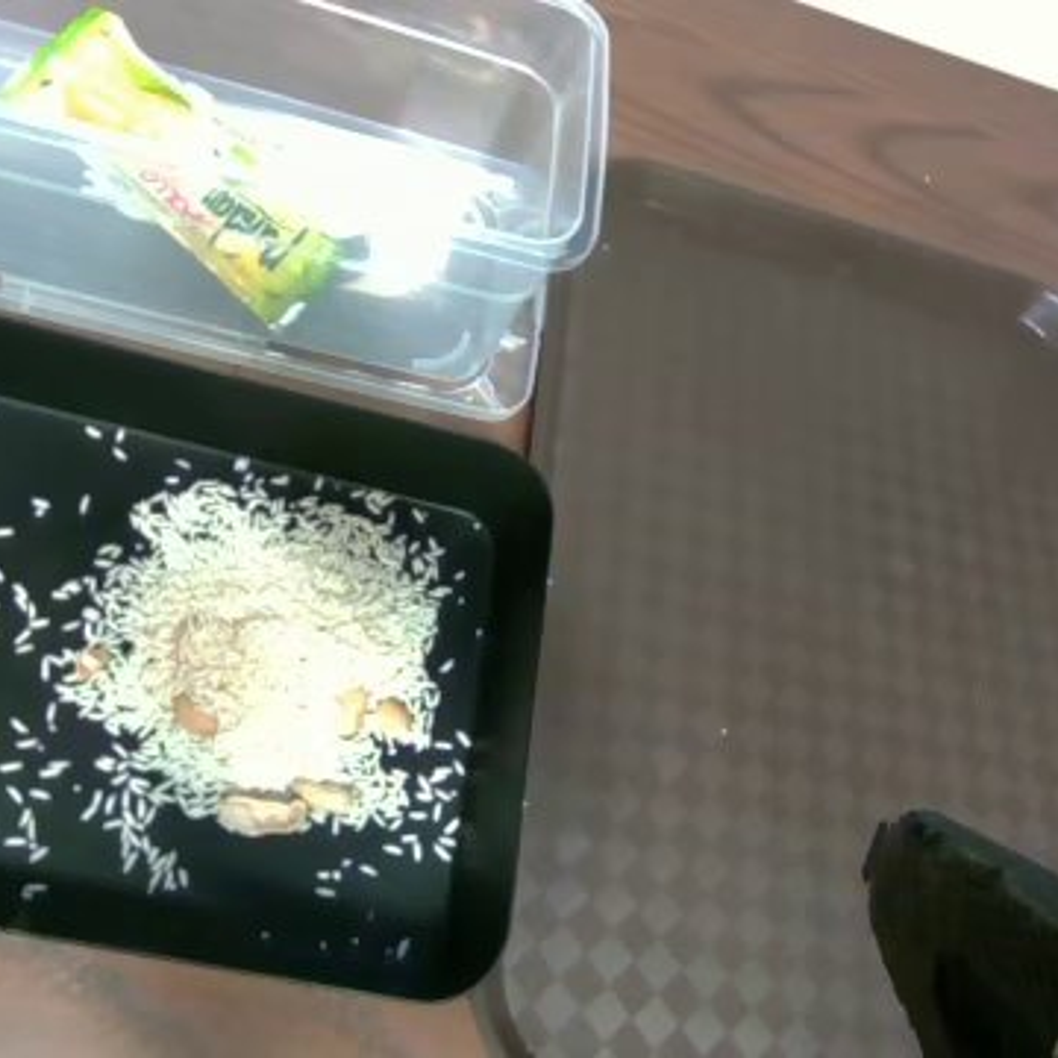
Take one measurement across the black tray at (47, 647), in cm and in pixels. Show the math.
Physical size ~ 19.0 cm
Edge pixels: (0, 924), (100, 347)
Size in the image = sqrt((100 - 0)**2 + (924 - 347)**2) = 586 px
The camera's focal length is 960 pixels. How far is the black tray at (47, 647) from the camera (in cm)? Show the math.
Distance from the camera = focal length * physical size / size in the image = 960 * 19.0 / 586 = 31.1 cm
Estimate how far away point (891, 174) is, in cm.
51.7
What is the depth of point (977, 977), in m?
0.080
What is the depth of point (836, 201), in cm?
49.9
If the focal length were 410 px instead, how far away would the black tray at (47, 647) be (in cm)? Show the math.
Distance from the camera = focal length * physical size / size in the image = 410 * 19.0 / 586 = 13.3 cm
